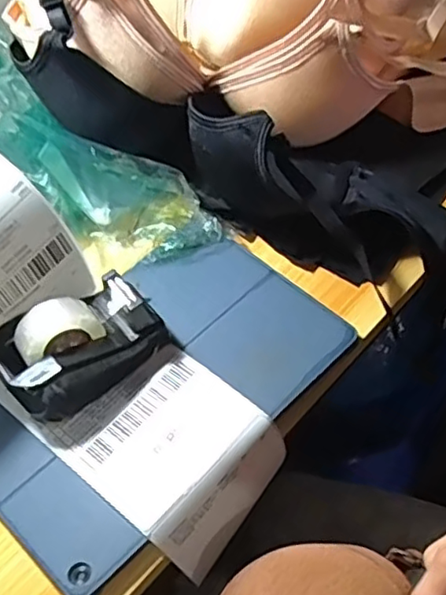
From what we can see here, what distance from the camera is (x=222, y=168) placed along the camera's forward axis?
17.27 inches

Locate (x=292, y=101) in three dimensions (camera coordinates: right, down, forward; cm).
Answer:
(4.8, -13.1, 44.5)

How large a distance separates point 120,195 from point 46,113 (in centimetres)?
7.7

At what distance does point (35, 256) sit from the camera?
0.386m

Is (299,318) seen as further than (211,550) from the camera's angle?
Yes

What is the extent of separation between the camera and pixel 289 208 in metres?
0.421

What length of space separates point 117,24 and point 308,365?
0.246 metres

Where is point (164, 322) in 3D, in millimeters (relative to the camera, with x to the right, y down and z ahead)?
(-40, 18, 427)

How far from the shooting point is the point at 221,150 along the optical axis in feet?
1.378

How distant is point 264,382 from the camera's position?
38.8 cm

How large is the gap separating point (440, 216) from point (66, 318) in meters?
0.278

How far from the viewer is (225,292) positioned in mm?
440

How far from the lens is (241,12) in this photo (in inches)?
19.72

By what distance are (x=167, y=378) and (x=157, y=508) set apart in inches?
3.39

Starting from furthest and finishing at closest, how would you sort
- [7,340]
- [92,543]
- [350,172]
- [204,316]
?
[350,172] → [204,316] → [7,340] → [92,543]

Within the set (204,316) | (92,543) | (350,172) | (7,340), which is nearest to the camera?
(92,543)

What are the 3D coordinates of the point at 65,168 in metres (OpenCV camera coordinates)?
(-0.109, -0.088, 0.462)

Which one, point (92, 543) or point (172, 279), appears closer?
point (92, 543)

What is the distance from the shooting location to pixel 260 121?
39.1cm

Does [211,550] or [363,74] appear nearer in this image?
[211,550]

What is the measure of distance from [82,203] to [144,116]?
76 millimetres

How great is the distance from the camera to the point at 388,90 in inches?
17.78

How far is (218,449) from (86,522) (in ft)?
0.287
